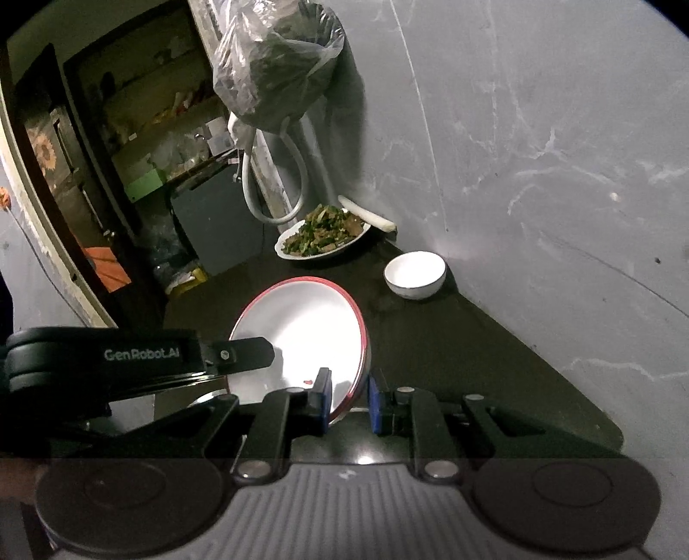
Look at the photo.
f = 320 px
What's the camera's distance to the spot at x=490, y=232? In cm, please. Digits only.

31.2

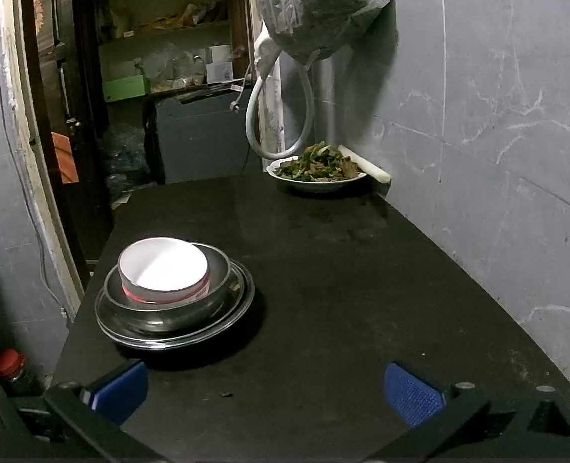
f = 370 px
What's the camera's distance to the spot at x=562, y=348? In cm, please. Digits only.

27.2

